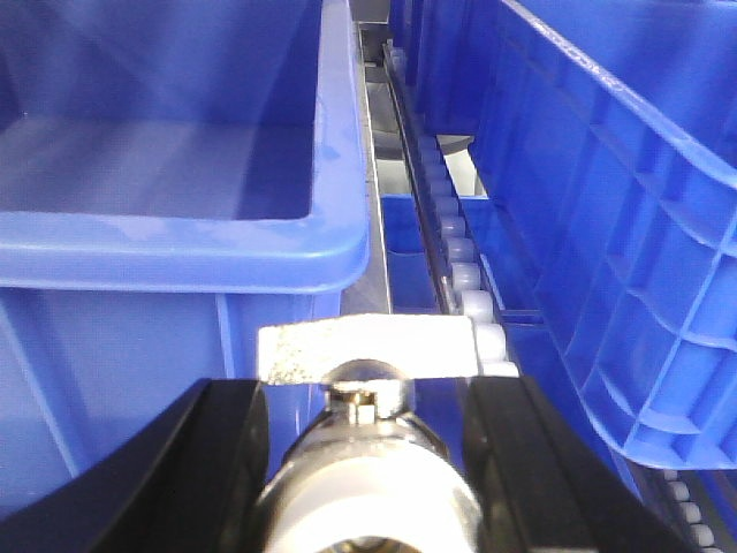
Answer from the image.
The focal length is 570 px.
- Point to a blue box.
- x=173, y=248
